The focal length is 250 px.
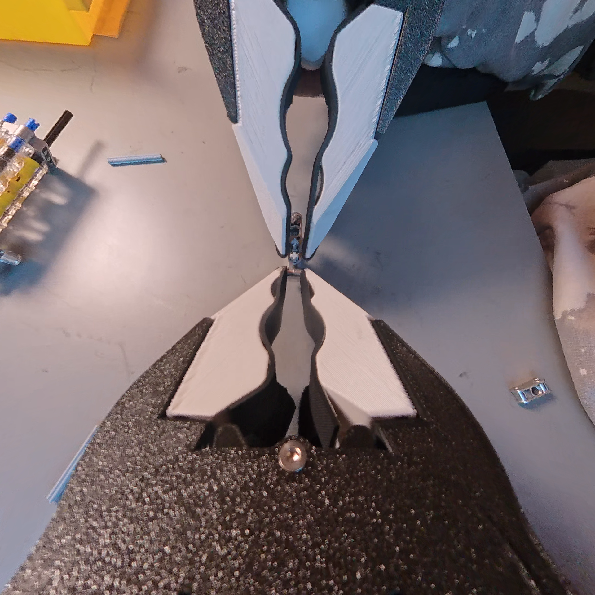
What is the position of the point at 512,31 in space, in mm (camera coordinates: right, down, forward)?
(164, -202, 190)

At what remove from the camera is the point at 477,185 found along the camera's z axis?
0.211m

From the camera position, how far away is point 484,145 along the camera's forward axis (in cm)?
22.3

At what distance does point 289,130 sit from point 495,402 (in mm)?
257

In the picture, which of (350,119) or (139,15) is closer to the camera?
(350,119)

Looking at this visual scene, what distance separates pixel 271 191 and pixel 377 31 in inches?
2.81

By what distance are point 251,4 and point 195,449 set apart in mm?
147

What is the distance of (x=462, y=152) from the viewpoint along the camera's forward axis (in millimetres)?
220

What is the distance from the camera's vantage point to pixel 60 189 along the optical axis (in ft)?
0.606

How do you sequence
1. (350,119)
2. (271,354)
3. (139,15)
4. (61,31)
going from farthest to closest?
1. (139,15)
2. (61,31)
3. (350,119)
4. (271,354)

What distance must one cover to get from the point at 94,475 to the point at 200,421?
2.2cm

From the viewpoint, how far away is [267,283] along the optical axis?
0.394 ft

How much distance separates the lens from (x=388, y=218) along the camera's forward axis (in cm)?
19.7

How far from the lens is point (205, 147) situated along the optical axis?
0.669 ft

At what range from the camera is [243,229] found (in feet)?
0.611

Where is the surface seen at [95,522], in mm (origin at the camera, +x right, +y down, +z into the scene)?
(-36, 40, 45)

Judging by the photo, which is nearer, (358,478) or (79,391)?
(358,478)
